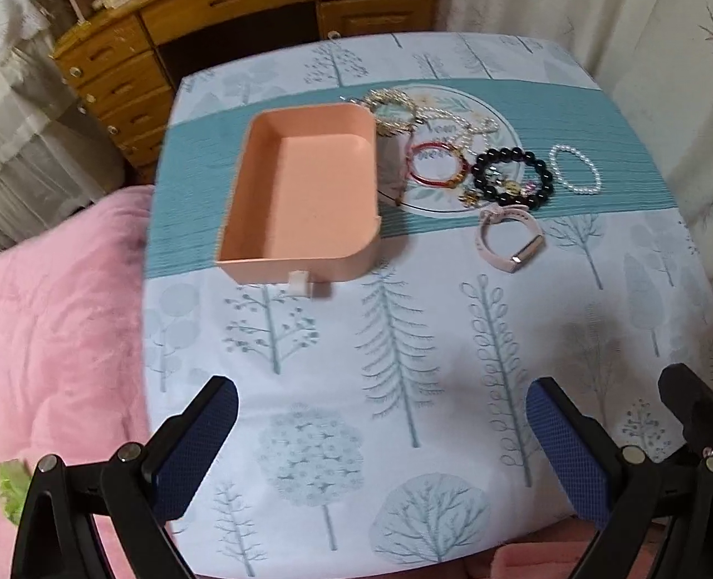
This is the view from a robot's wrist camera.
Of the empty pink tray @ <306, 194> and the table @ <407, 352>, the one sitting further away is the empty pink tray.
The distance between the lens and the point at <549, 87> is 376 millimeters.
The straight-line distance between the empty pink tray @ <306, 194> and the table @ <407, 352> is 179 millimeters.
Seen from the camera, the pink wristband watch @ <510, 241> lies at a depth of 299 millimeters.
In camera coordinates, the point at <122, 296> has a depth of 480 millimeters.
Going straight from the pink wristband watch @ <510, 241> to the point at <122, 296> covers 574 millimeters.
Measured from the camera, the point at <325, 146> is 346 millimeters away.
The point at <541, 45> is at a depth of 419 millimeters.
